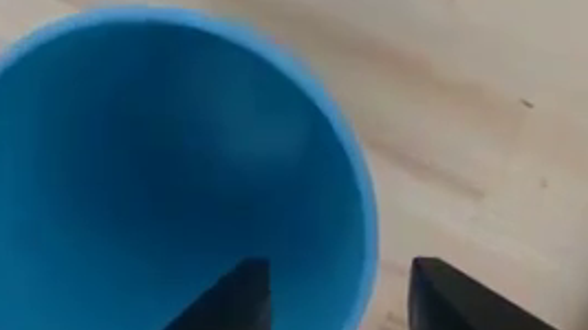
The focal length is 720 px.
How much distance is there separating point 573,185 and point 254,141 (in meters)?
0.098

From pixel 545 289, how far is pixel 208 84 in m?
0.123

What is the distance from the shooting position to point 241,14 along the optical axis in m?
0.212

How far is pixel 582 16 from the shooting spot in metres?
0.208

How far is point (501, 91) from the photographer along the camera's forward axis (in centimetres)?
21.3

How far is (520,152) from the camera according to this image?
8.55 inches

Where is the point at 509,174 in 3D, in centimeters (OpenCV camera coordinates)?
(6.6, 0.3, 21.9)

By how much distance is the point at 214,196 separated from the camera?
22.1cm

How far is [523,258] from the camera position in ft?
0.735

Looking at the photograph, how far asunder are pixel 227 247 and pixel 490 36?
0.332 feet

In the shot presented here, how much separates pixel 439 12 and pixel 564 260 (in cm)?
8.7

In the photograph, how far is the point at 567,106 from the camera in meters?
0.213

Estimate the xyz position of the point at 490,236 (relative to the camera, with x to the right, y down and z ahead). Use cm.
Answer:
(6.1, 2.2, 22.3)

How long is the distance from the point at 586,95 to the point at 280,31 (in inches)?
3.66

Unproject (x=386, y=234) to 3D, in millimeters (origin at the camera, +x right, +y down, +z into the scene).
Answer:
(29, 22, 225)

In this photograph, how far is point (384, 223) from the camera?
22.4 centimetres

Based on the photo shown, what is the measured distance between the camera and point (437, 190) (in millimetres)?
221

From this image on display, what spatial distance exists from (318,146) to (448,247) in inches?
2.06
